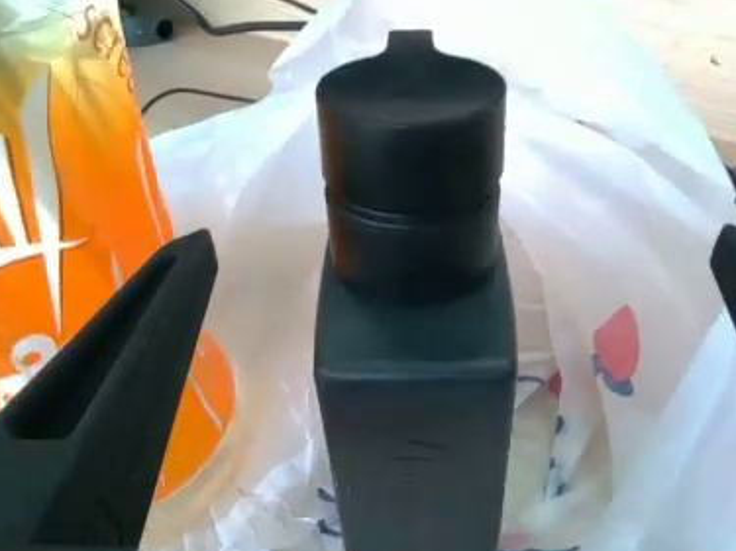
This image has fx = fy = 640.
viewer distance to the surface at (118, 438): 8.2cm
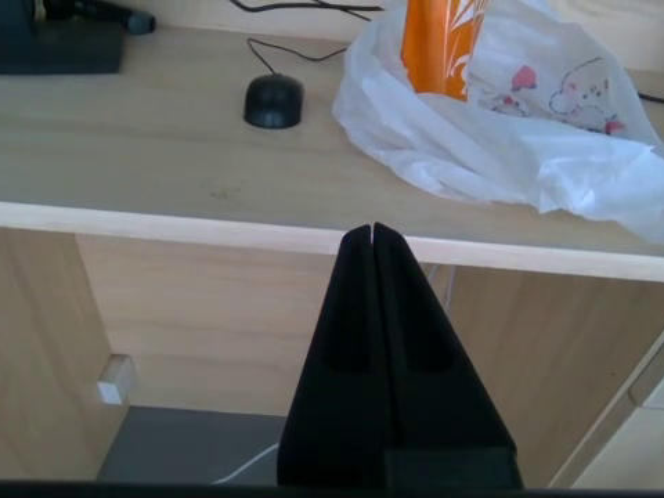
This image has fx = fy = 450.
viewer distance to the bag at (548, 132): 24.3cm
